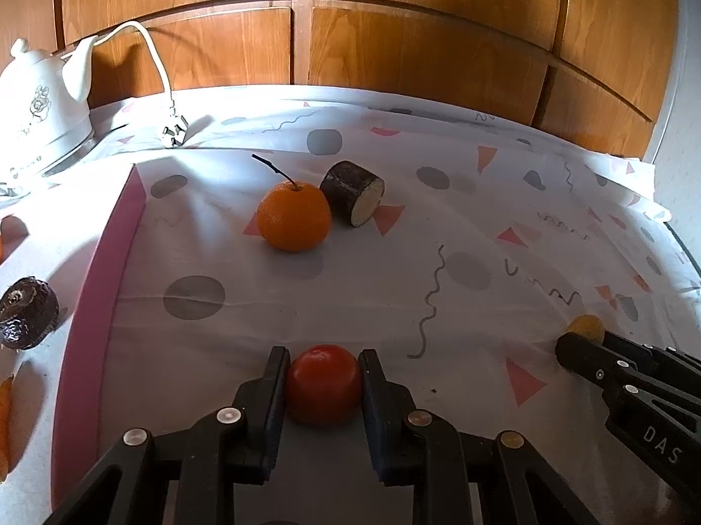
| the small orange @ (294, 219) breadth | 4 cm. |
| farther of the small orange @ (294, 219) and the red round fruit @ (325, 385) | The small orange. |
